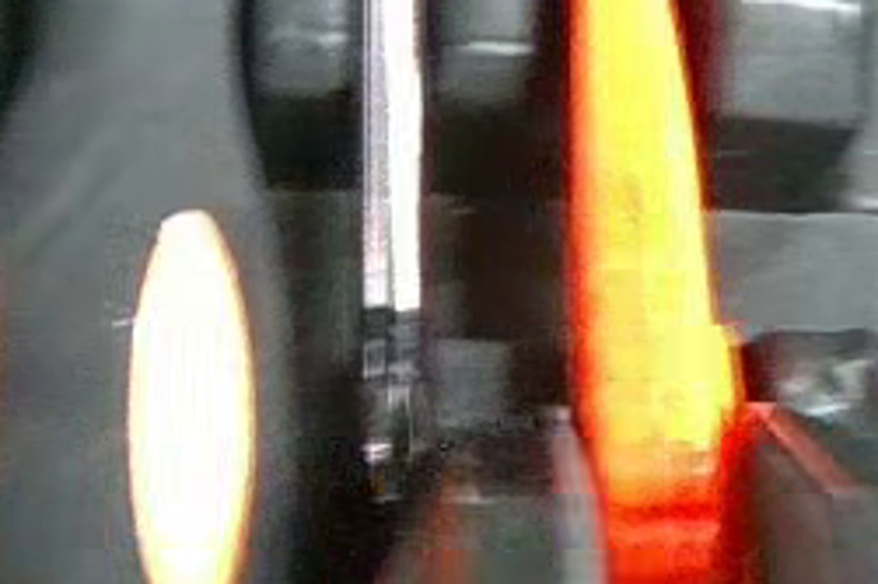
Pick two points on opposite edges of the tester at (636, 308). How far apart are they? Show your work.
Actual span ≈ 1.2 cm
Edges: (568, 316), (714, 301)
Span in pixels = sqrt((714 - 568)^2 + (316 - 301)^2) = 147 px
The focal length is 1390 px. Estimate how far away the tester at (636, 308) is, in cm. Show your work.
Distance from the camera = focal length * actual span / span in pixels = 1390 * 1.2 / 147 = 11.3 cm
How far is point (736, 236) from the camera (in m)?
0.127
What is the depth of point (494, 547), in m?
0.073
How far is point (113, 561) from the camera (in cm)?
8.6
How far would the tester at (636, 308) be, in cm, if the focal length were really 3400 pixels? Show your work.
Distance from the camera = focal length * actual span / span in pixels = 3400 * 1.2 / 147 = 27.8 cm
